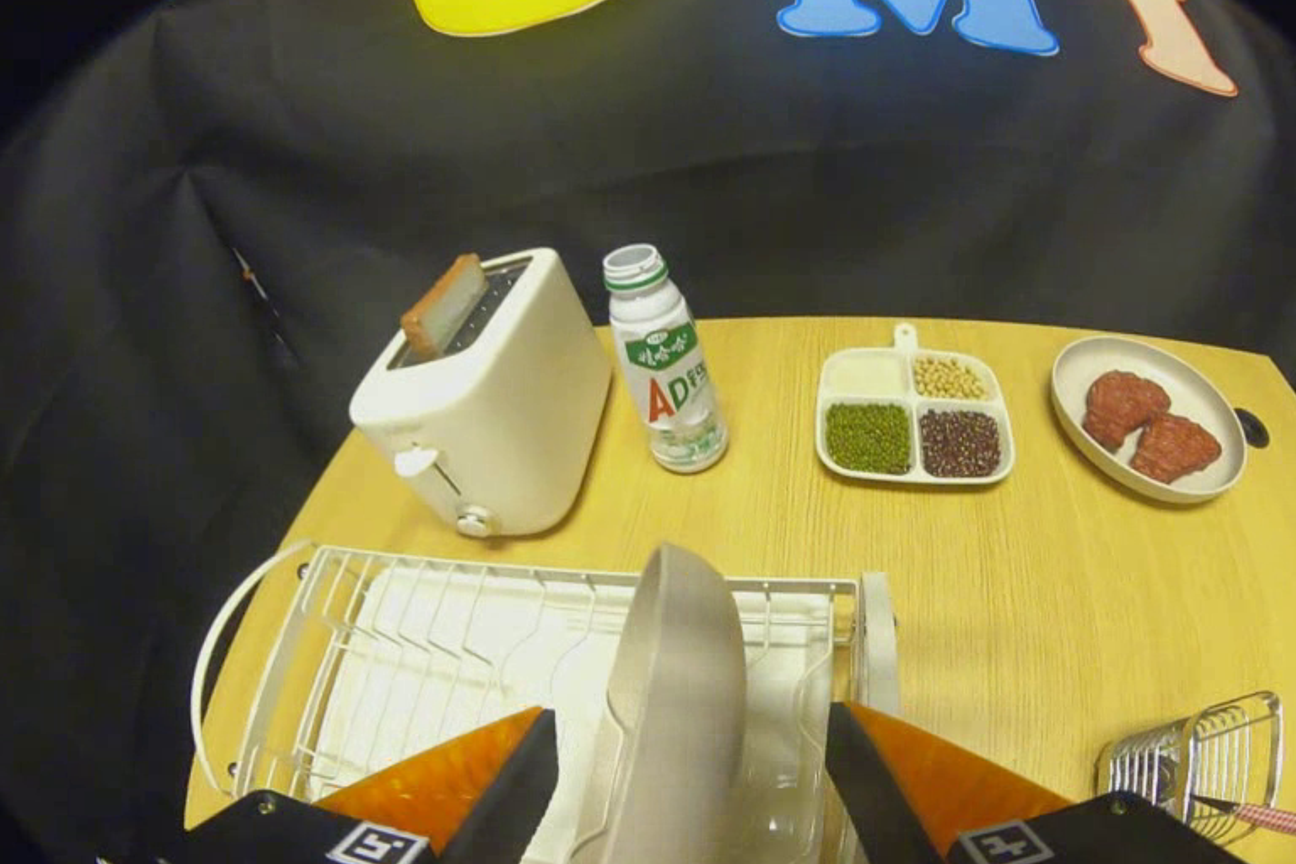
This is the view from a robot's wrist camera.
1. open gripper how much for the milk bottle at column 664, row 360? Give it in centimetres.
around 5.4 centimetres
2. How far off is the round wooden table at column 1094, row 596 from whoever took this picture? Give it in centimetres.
around 29.6 centimetres
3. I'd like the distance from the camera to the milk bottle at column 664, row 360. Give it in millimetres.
around 336 millimetres
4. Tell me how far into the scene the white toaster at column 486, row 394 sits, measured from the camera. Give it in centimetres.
around 31.3 centimetres
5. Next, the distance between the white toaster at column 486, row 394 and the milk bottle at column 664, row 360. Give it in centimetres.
around 11.2 centimetres
